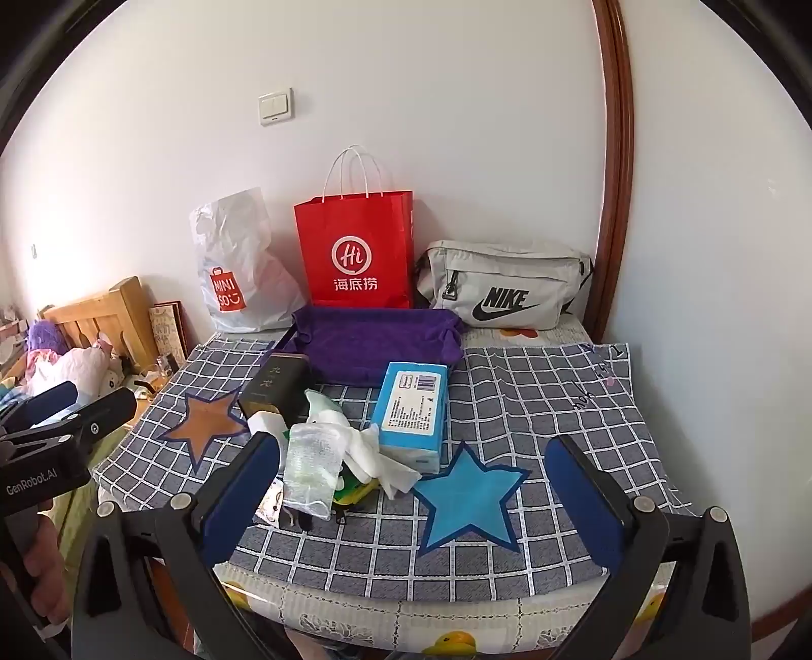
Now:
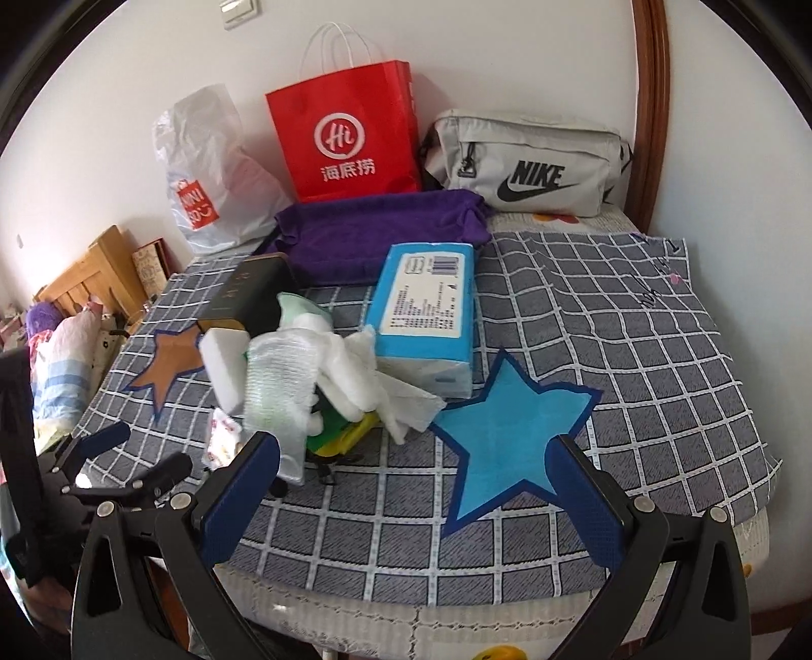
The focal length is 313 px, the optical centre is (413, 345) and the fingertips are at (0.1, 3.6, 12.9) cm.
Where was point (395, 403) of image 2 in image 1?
[389, 474]
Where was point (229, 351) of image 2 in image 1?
[273, 430]
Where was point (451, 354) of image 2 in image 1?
[426, 445]
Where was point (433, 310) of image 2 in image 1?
[416, 416]
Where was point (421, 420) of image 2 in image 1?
[405, 485]
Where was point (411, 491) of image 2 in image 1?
[397, 530]
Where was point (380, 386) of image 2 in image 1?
[381, 463]
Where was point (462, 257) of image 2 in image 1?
[438, 377]
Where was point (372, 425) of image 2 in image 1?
[374, 487]
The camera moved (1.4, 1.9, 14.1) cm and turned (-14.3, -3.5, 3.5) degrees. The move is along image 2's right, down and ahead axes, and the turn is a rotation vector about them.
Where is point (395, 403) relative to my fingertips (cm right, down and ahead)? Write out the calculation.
Match in image 1: (389, 474)
Lens distortion: small
With the camera's turn undone = (389, 474) rotated by (14.3, 3.5, -3.5) degrees = (414, 390)
Disparity in x = 414 - 395 = 19 px
Pixels from centre = 414 - 413 = 1 px
Depth = (focal length × move right - pixels from centre × move ahead) / disparity = (313 × 1.4 - 1 × 14.1) / 19 = (438.2 - 14.1) / 19 = 424.1 / 19 = 22.3 cm
Right of the camera = (x - centre x) × depth / focal length = (395 - 413) × 22.3 / 313 = -1.3 cm
Down from the camera = (y - centre y) × depth / focal length = (403 - 345) × 22.3 / 313 = 4.1 cm
From the fingertips = (right, down, depth) - fingertips = (-1.3, 4.1, 22.3) - (0.1, 3.6, 12.9) = (-1.4, 0.5, 9.4) cm
Between the fingers? no
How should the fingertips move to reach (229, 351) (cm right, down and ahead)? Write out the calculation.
Match in image 1: (273, 430)
Lens distortion: too large to triangulate
Depth ≈ 24.9 cm
Right of the camera ≈ -16.7 cm
Down from the camera ≈ 0.5 cm
From the fingertips = (right, down, depth) - fingertips = (-16.7, 0.5, 24.9) - (0.1, 3.6, 12.9) = (-16.8, -3.1, 12.0) cm
Between the fingers? no
